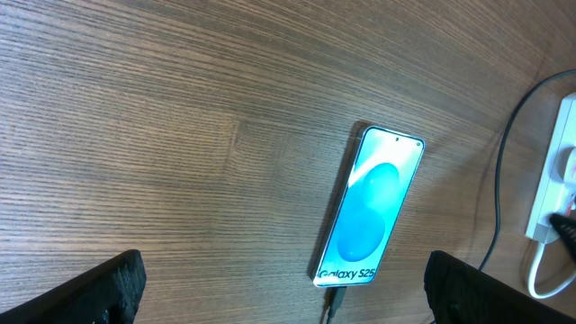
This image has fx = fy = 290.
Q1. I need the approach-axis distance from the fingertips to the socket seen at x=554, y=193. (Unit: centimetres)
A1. Approximately 24.7 centimetres.

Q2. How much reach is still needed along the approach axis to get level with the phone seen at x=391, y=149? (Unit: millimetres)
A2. About 145 millimetres, forward only.

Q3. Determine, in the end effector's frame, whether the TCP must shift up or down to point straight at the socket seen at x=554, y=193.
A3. Move down.

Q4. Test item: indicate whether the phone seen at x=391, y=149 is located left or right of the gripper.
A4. The answer is right.

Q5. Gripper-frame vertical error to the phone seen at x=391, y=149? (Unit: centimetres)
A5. Move 2.1 centimetres down.

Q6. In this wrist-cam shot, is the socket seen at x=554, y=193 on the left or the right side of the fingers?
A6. Right, as far as I can tell.

